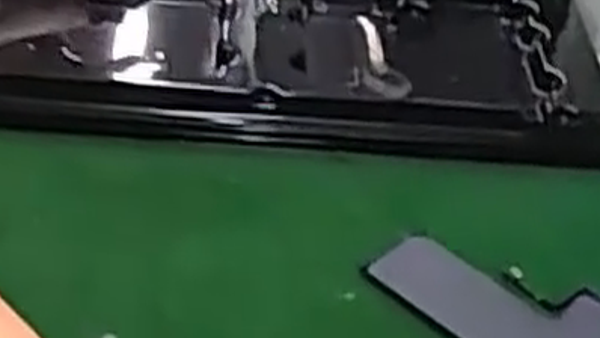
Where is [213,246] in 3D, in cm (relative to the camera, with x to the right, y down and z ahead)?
(-3.1, 2.8, 42.1)

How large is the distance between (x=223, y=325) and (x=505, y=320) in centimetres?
9.7

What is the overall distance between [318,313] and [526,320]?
0.235 ft

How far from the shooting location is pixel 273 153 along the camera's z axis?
465mm

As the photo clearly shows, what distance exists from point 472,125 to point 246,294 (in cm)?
12.4

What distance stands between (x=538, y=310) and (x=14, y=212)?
7.58 inches

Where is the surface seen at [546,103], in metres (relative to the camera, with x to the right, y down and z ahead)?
(0.099, -0.026, 0.476)

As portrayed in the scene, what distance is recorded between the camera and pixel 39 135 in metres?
0.460

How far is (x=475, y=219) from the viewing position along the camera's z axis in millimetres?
447

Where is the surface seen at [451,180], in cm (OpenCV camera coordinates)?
(6.0, 0.4, 46.5)

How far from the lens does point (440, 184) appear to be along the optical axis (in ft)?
1.516

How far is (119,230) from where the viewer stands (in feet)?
1.394

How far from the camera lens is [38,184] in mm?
442

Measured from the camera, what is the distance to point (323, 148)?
0.469 metres

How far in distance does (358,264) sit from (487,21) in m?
0.166

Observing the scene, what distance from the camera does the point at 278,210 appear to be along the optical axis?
0.438m

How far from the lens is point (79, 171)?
1.474 feet
